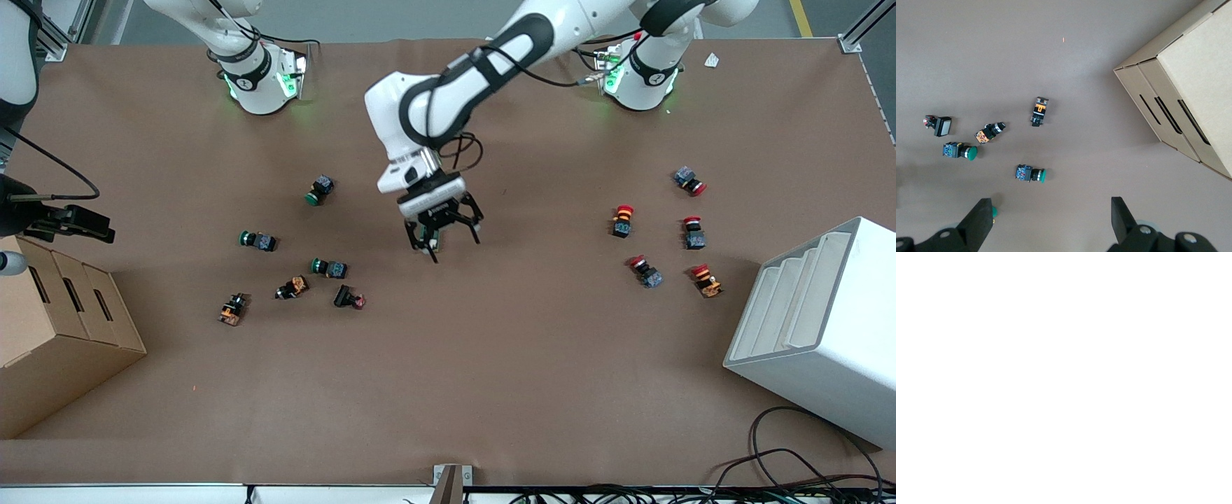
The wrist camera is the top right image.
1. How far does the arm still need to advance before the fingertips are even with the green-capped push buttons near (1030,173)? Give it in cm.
about 37.4 centimetres
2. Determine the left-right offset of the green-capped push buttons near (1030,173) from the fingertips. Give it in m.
left: 0.080 metres
